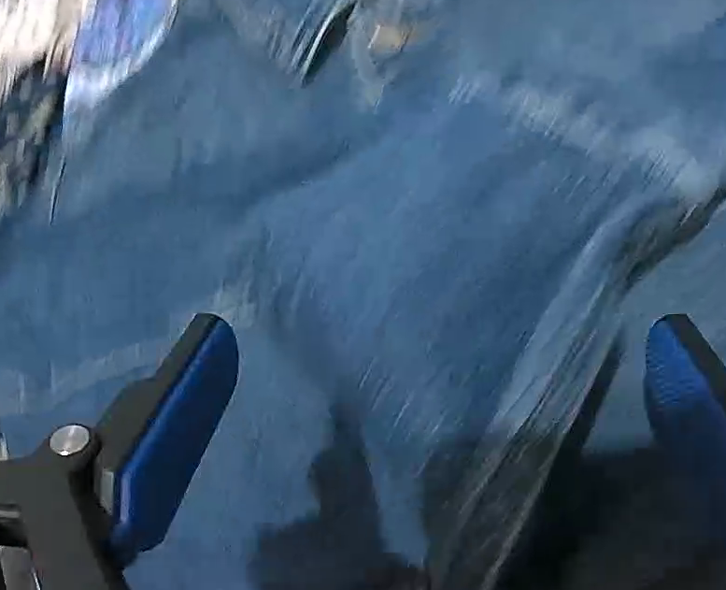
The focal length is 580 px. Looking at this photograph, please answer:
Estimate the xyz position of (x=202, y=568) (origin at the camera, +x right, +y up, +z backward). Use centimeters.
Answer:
(-5.7, -9.6, -17.8)

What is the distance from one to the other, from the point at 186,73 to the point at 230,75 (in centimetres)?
2.4

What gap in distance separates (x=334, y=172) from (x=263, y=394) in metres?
0.087

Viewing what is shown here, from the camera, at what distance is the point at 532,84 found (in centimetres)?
21.2

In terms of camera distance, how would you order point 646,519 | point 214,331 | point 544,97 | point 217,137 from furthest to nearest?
point 217,137 > point 544,97 > point 646,519 > point 214,331

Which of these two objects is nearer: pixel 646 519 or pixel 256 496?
pixel 646 519

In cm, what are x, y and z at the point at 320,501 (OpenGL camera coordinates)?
(-1.5, -6.5, -17.3)

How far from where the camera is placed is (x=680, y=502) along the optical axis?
0.136 meters

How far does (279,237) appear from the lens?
0.213 m

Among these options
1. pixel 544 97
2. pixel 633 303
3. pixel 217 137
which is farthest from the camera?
pixel 217 137

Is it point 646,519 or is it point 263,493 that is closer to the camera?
point 646,519

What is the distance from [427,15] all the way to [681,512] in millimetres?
220

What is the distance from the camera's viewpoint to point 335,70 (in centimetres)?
23.4

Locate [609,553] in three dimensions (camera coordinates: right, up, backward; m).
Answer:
(0.064, -0.075, -0.138)

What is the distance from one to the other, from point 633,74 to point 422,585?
0.206 m

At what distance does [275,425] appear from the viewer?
18.5 cm

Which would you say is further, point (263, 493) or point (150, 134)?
point (150, 134)

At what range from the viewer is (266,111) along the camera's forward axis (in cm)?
23.7

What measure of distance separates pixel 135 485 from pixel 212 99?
0.208 metres

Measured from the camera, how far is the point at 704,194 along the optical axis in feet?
0.542

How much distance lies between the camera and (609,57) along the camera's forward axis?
0.209 m

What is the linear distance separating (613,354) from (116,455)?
0.140 m

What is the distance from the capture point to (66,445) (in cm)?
7.6
